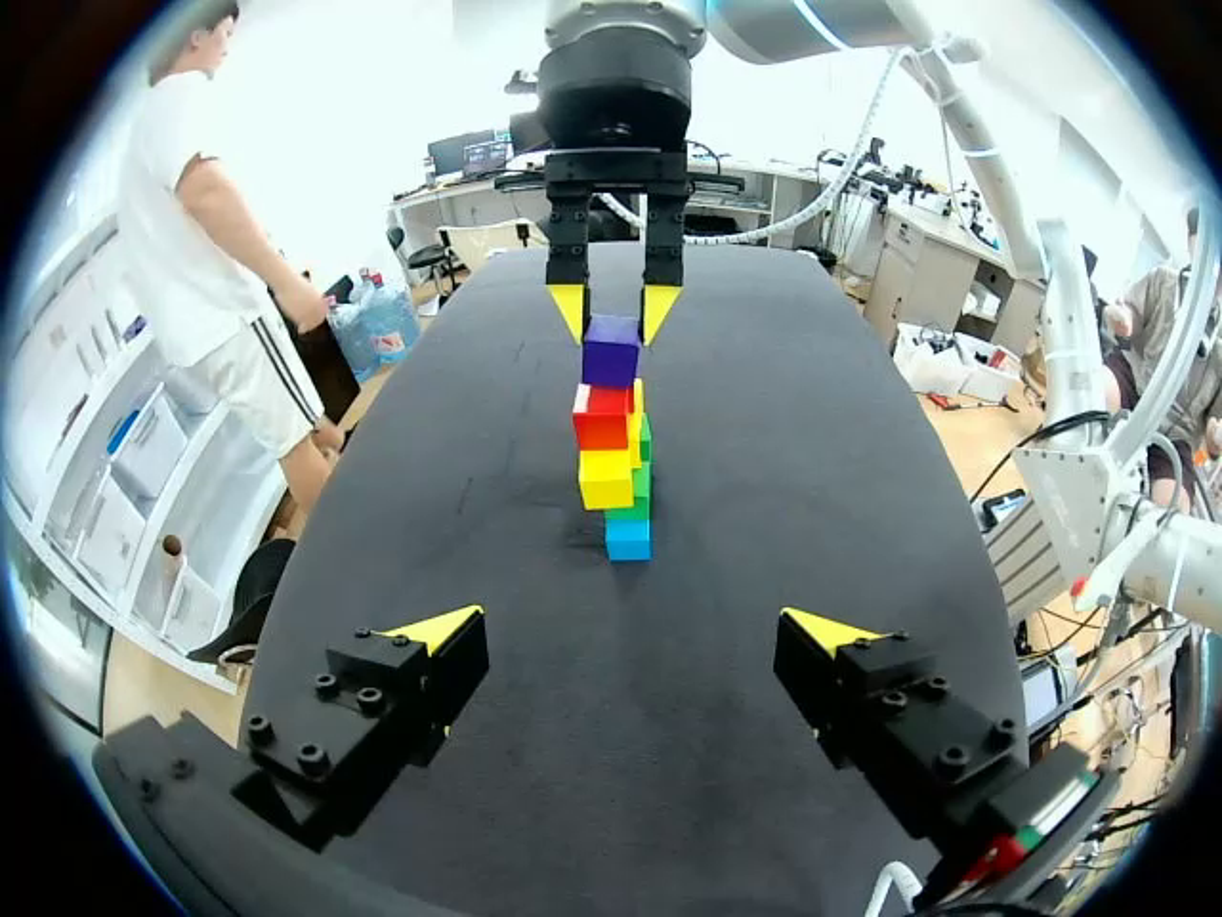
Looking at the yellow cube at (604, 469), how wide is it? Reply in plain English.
1.2 inches
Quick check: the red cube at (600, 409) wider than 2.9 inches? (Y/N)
N
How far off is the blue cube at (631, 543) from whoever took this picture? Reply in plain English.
Roughly 10.9 inches.
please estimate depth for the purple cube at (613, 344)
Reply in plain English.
Depth: 8.1 inches.
